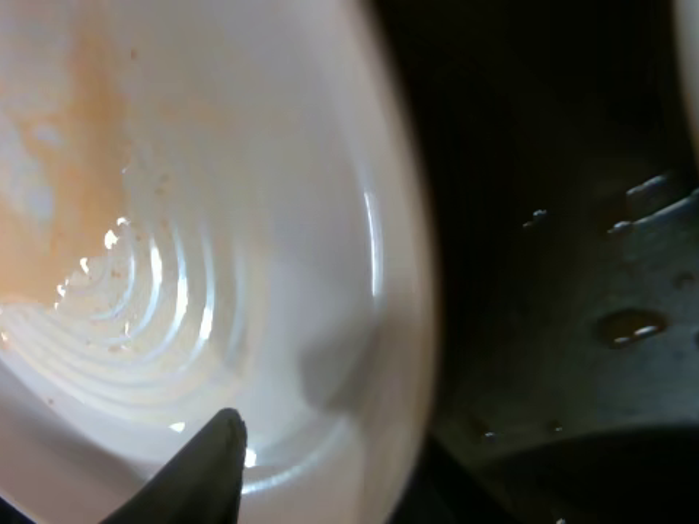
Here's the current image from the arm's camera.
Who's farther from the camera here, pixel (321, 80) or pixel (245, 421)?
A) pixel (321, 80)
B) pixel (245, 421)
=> B
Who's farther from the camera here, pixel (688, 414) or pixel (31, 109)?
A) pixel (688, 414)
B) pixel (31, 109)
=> B
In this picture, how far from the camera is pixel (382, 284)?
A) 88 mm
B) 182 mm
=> A
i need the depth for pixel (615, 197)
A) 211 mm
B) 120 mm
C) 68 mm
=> C
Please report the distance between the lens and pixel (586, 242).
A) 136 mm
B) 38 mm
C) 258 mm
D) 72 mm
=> D
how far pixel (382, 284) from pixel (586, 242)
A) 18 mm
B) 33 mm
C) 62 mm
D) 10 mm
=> B
